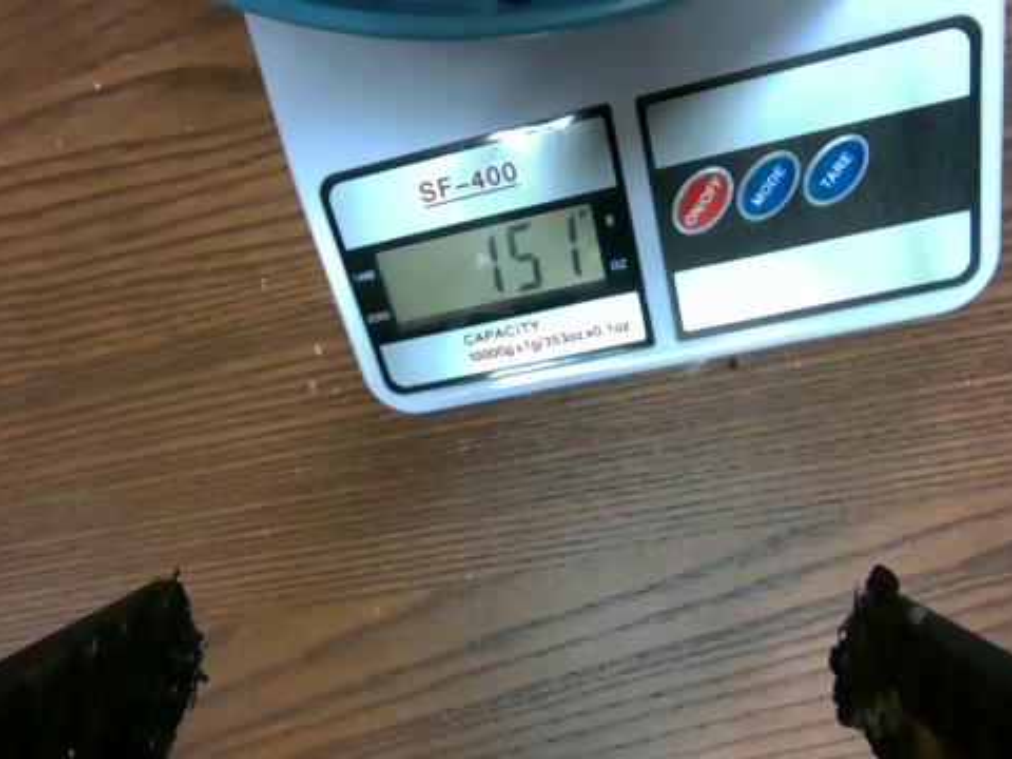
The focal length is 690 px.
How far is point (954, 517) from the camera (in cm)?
18.6
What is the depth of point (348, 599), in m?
0.21
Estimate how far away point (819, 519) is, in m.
0.19
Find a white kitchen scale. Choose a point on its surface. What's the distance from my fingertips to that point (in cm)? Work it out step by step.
Where the fingertips would meet: at (528, 623), depth ≈ 9.5 cm
White kitchen scale: at (679, 186), depth ≈ 15.1 cm
Ahead = object depth − fingertip depth = 15.1 − 9.5 = 5.6 cm
Right of the fingertips ≈ 3.3 cm
Down from the fingertips ≈ -7.7 cm
Distance = √(ahead² + right² + down²) = √(5.6² + 3.3² + (-7.7)²) = 10.1 cm
